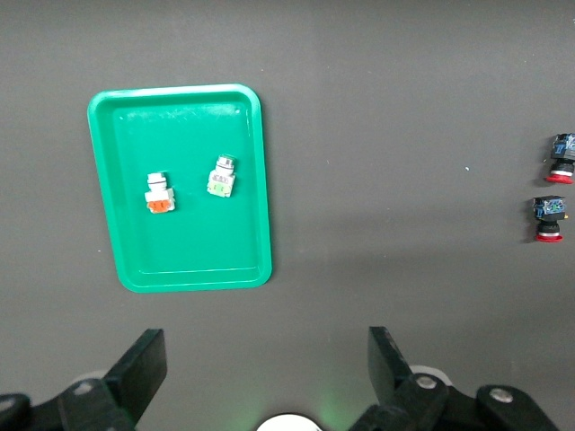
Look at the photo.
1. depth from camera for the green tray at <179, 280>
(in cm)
60.3
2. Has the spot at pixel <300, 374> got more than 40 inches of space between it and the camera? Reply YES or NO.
NO
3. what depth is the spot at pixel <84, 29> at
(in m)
0.517
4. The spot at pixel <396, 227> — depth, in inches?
23.7
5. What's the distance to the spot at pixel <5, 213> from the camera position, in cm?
58.6
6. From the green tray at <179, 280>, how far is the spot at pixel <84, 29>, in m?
0.418
